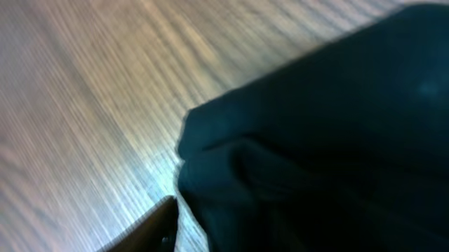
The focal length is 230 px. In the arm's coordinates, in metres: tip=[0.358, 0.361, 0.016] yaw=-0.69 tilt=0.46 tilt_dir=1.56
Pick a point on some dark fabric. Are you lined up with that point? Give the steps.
Dark fabric: pixel (313, 173)
Where the gripper would land: (231, 195)
Error right in the picture ≈ 0.037 m
Error up in the picture ≈ 0.014 m
Picture right, in the arm's axes = (cos(yaw), sin(yaw)) = (cos(-0.69), sin(-0.69)) = (0.771, -0.637)
Picture up, in the arm's axes = (-sin(yaw), cos(yaw)) = (0.637, 0.771)
Move = error right × picture right + error up × picture up = 0.037 × (0.771, -0.637) + 0.014 × (0.637, 0.771) = (0.037, -0.013) m
Target = tip + move = (0.358, 0.361) + (0.037, -0.013) = (0.395, 0.348) m
Distance to move = √(0.037² + (-0.013)²) = 0.039 m
Lined up (within 0.02 m)? 0.039 ≥ 0.02, so no
